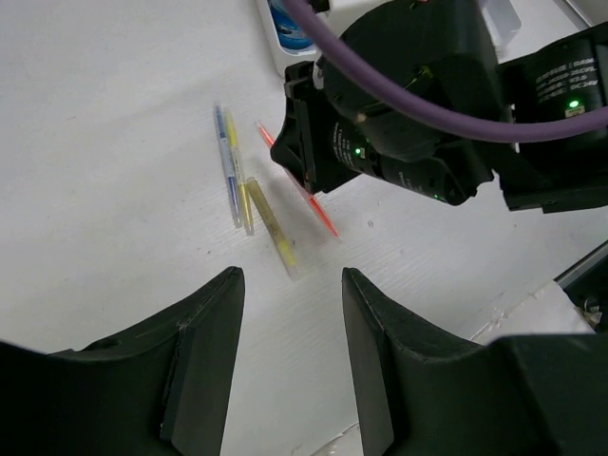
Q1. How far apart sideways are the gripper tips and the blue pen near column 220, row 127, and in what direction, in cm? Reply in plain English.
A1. I'd say 8.9 centimetres to the left.

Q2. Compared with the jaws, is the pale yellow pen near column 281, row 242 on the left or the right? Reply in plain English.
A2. Left, I think.

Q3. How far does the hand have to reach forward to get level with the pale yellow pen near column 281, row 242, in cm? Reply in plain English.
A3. About 15.4 centimetres.

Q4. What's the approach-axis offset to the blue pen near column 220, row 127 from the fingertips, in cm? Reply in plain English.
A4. 27.2 centimetres along the approach axis.

